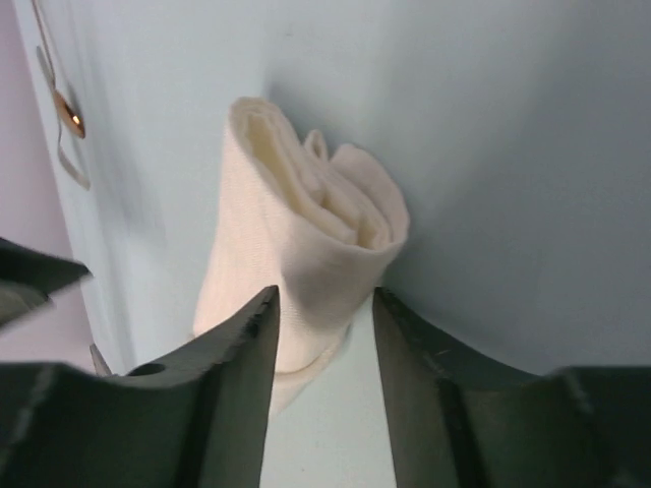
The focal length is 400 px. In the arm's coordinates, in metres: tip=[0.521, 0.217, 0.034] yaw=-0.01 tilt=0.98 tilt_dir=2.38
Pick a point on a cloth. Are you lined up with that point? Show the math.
Cloth: pixel (312, 224)
Where the gripper would land if lowered vertically: (326, 285)
Error right in the picture ≈ 0.008 m (measured parallel to the ground, though from here the point appears left of the landing spot)
Error up in the picture ≈ 0.028 m
Picture right, in the arm's axes = (cos(yaw), sin(yaw)) = (cos(-0.01), sin(-0.01)) = (1.000, -0.010)
Picture up, in the arm's axes = (-sin(yaw), cos(yaw)) = (0.010, 1.000)
Move = error right × picture right + error up × picture up = 0.008 × (1.000, -0.010) + 0.028 × (0.010, 1.000) = (0.008, 0.028) m
New position = tip + move = (0.521, 0.217) + (0.008, 0.028) = (0.529, 0.245) m
Length of the move = √(0.008² + 0.028²) = 0.029 m
Lined up (within 0.02 m)? 0.029 ≥ 0.02, so no
